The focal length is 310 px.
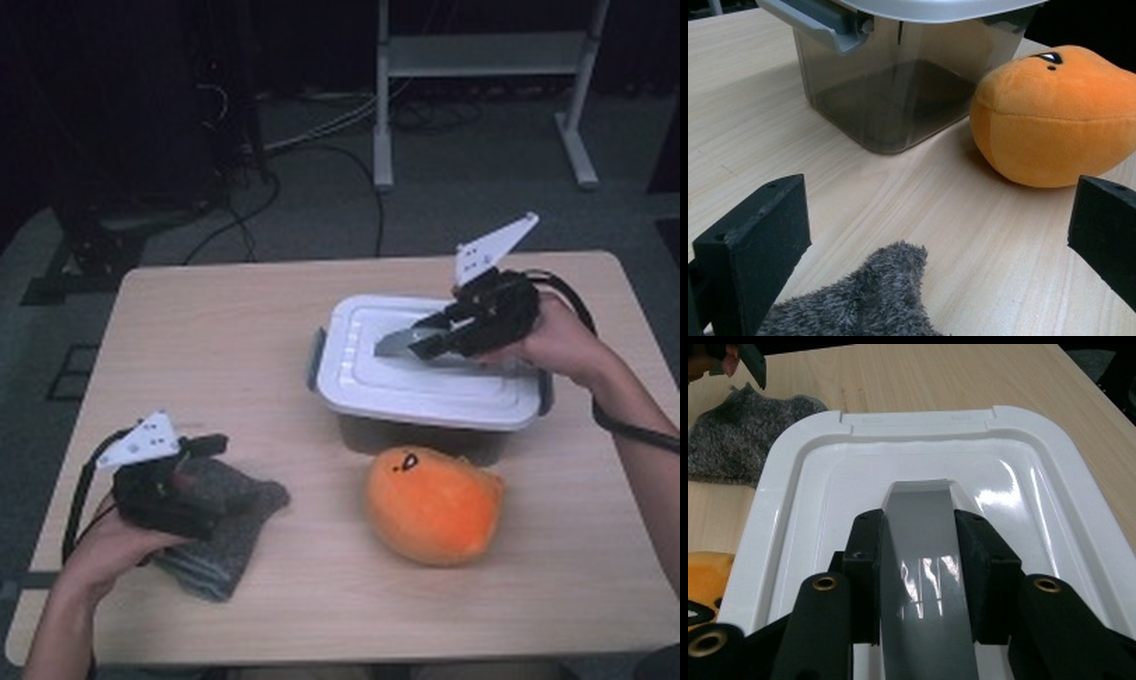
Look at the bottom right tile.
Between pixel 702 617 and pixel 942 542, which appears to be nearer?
pixel 942 542

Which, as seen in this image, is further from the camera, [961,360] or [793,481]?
[961,360]

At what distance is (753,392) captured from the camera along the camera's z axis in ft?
1.212

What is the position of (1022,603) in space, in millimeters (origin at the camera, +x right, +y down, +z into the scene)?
(23, 20, 67)

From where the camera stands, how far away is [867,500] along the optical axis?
6.27 inches

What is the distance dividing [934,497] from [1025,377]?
16.18 inches

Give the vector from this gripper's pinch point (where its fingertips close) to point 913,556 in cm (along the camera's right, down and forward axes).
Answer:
(0.1, 0.6, -2.8)

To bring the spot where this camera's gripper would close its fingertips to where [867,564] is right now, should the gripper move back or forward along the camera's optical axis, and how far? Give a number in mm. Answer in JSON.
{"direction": "back", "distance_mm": 42}

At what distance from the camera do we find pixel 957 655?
7.1 cm

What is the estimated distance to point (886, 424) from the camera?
0.179 m

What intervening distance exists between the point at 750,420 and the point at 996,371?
33.8 centimetres

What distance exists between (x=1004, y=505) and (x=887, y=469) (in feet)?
0.214

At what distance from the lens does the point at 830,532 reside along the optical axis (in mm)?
142

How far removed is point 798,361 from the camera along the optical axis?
445 mm

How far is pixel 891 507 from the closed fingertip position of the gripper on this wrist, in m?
0.017

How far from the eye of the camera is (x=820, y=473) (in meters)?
0.166

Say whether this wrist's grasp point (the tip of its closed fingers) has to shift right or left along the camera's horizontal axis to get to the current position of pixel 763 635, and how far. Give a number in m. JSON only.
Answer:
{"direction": "left", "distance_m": 0.031}

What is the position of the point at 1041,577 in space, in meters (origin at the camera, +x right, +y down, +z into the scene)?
(0.030, 0.015, 0.074)

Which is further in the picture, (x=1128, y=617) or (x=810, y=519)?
(x=810, y=519)

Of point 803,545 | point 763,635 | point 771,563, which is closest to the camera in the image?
point 763,635

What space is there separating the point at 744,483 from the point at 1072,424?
0.388 metres

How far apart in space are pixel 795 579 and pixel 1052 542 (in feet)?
0.366

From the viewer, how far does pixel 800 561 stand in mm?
128

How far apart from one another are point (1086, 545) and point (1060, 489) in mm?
39

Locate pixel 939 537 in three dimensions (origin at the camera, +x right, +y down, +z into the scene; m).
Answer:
(0.008, 0.007, 0.089)

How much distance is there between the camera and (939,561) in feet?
0.276

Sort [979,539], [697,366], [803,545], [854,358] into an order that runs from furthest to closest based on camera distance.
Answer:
[854,358]
[697,366]
[803,545]
[979,539]
